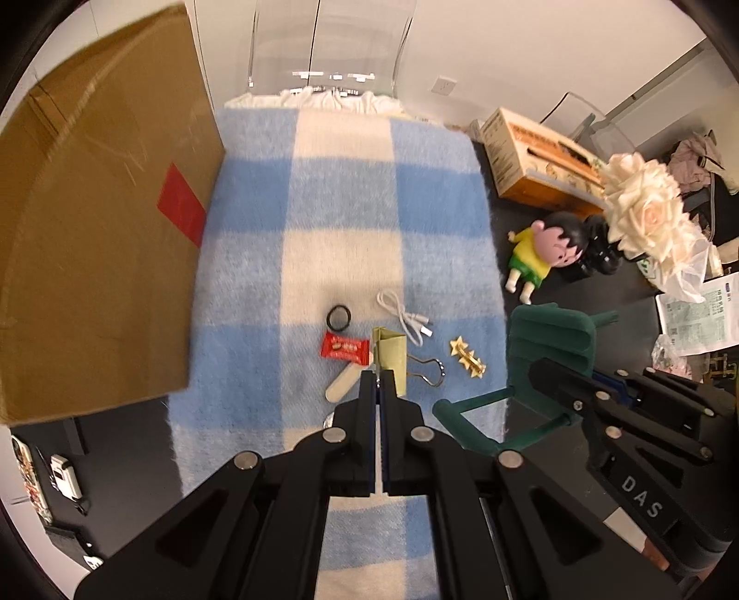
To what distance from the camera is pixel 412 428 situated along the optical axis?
0.09 m

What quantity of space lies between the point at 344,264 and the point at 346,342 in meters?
0.08

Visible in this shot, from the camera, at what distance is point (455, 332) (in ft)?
1.02

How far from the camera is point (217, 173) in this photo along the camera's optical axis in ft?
0.89

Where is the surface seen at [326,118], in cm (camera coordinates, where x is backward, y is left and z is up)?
(-32.3, 6.7, 25.4)

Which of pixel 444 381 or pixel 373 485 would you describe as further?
pixel 444 381

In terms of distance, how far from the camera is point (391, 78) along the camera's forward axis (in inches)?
27.03

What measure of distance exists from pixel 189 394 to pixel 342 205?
26.4 cm

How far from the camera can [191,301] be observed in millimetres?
246

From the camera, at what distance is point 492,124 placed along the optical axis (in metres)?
0.36

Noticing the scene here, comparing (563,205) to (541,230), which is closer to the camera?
(541,230)

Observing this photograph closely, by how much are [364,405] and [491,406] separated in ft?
0.89

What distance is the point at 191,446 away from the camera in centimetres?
22.2

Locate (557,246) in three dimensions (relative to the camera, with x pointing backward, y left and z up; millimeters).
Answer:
(-281, -214, 69)

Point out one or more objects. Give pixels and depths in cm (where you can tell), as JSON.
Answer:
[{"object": "white cable", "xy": [402, 314]}, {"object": "pale green binder clip", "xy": [391, 358], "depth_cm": 12.8}]

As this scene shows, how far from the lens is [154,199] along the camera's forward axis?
0.494ft

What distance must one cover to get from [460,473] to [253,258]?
10.75 inches

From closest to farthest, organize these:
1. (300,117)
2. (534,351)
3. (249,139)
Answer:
(534,351)
(249,139)
(300,117)
